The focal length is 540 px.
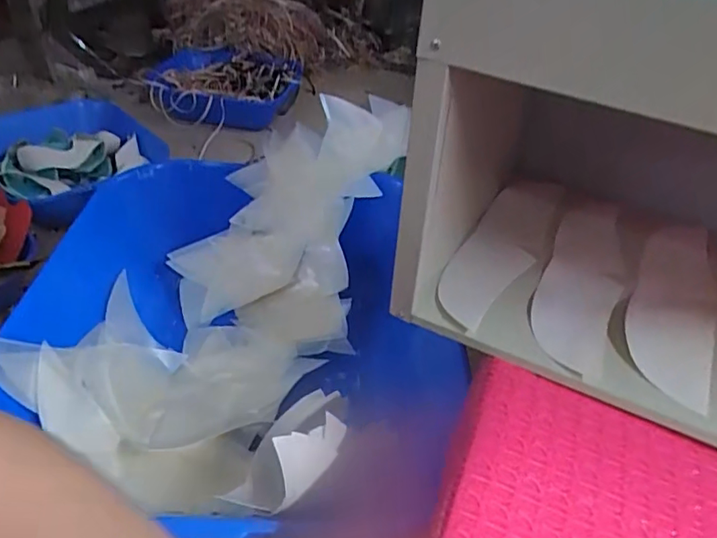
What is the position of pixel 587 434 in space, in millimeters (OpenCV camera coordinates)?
(160, 116, 376)

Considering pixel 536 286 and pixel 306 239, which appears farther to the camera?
pixel 306 239

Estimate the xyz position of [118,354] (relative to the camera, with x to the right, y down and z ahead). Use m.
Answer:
(-0.320, 0.114, 0.716)

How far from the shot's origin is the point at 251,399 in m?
0.701

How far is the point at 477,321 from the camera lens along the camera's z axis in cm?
44.2

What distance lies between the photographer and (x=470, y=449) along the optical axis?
1.188ft

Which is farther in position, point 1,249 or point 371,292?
point 1,249

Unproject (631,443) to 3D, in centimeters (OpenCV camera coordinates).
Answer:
(19.1, 12.2, 37.6)

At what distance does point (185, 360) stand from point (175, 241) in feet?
0.720

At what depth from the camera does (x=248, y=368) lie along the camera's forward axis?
2.540 ft

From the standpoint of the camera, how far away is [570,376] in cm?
40.7

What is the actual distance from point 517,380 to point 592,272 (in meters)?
0.151

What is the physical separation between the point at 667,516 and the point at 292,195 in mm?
693

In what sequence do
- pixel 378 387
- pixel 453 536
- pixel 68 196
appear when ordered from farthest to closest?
pixel 68 196, pixel 378 387, pixel 453 536

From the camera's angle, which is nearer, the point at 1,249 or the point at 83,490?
the point at 83,490

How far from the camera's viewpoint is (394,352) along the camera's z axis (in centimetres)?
84.3

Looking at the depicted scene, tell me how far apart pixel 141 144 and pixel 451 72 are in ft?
6.299

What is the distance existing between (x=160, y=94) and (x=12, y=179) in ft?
2.870

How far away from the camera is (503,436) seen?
368 millimetres

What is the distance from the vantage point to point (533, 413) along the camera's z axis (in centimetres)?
38.7

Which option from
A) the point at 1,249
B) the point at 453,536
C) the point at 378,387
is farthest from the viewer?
the point at 1,249

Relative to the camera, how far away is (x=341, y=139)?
891 mm

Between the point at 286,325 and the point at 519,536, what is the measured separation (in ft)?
1.863
